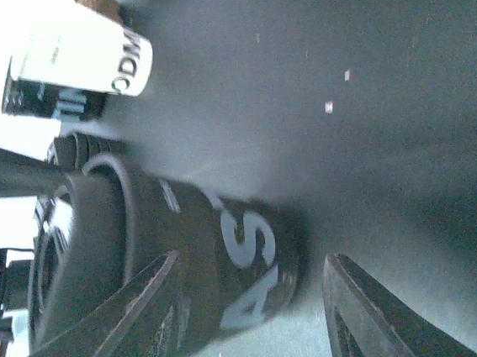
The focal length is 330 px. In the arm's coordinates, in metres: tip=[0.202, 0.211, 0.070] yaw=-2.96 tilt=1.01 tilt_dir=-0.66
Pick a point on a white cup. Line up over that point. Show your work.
White cup: pixel (73, 48)
Where the gripper would land: (368, 258)
Gap right in the image ≈ -0.216 m
Gap up in the image ≈ 0.168 m
Image right, in the arm's axes = (cos(yaw), sin(yaw)) = (cos(-2.96), sin(-2.96)) = (-0.984, -0.181)
Image up, in the arm's axes = (-sin(yaw), cos(yaw)) = (0.181, -0.984)
Move = gap right · image right + gap up · image up = -0.216 · (-0.984, -0.181) + 0.168 · (0.181, -0.984) = (0.243, -0.126) m
Goal = tip + move = (0.202, 0.211) + (0.243, -0.126) = (0.445, 0.085) m
Length of the move = √(0.243² + (-0.126)²) = 0.274 m
Lined up already (within 0.02 m)? 0.274 ≥ 0.02, so no
